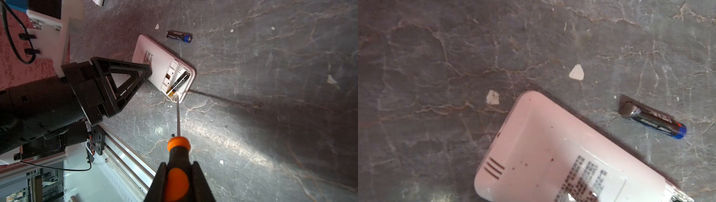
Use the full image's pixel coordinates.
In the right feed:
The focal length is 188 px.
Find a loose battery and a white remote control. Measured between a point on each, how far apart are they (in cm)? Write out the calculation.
Loose battery: at (653, 120), depth ~ 11.0 cm
White remote control: at (557, 157), depth ~ 9.1 cm
Gap in the image plane ~ 6.0 cm
Depth gap = 11.0 - 9.1 = 1.9 cm
Distance = sqrt(gap in the image plane**2 + depth gap**2) = sqrt(6.0**2 + 1.9**2) = 6.3 cm
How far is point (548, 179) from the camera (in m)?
0.090
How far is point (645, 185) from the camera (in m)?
0.103
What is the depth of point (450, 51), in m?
0.091
